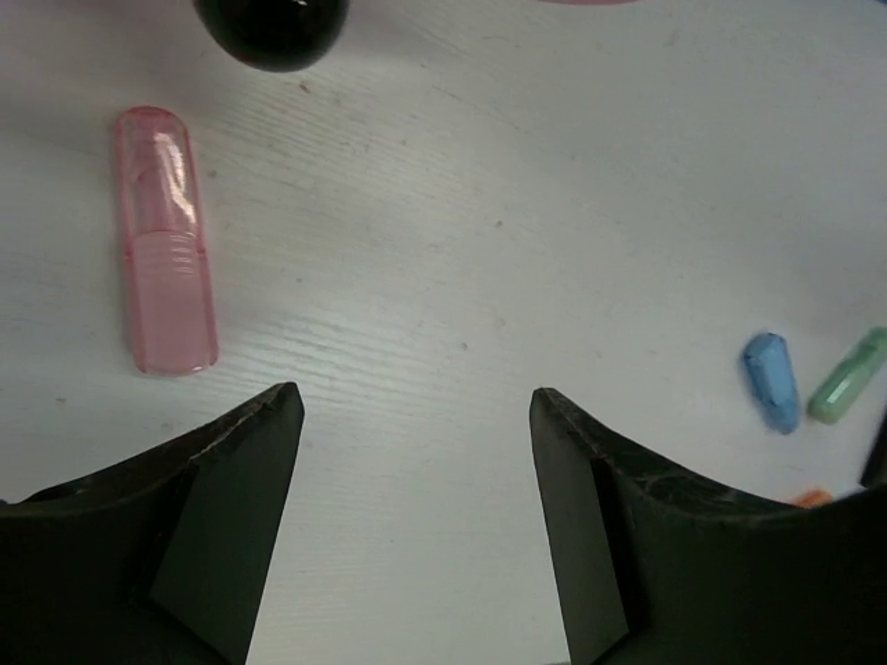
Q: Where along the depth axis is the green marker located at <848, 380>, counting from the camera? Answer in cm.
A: 37.8
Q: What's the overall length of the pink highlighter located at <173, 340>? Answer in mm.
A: 85
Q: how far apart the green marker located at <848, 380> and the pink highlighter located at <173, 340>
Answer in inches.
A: 16.9
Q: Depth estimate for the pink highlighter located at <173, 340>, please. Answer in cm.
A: 18.1
